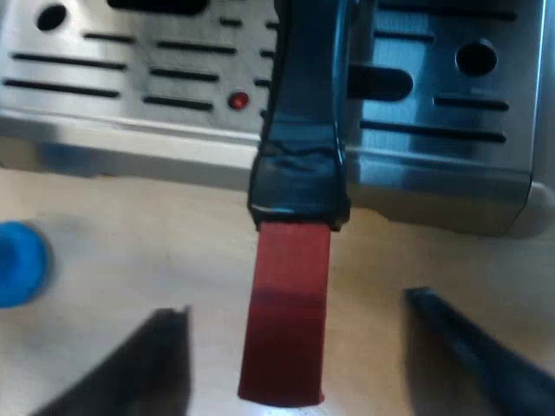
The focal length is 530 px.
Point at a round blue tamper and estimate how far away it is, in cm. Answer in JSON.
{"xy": [17, 264], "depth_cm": 29.7}
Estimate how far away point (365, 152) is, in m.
0.25
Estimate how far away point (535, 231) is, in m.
0.27
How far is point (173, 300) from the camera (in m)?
0.30
